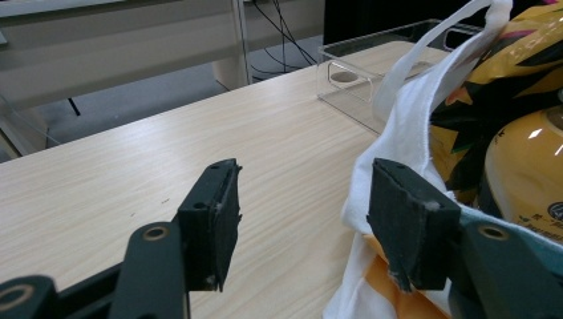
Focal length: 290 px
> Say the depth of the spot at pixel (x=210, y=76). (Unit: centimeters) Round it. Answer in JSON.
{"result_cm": 218}
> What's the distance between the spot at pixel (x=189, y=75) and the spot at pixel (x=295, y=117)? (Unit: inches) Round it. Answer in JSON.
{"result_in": 81}
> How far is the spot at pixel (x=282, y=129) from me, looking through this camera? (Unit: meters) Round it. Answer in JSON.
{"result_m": 0.39}
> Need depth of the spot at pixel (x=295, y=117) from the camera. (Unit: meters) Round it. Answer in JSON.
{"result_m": 0.41}
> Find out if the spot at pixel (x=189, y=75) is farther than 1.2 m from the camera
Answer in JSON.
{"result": true}
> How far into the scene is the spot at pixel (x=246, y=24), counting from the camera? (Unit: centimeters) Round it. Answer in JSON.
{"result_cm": 154}
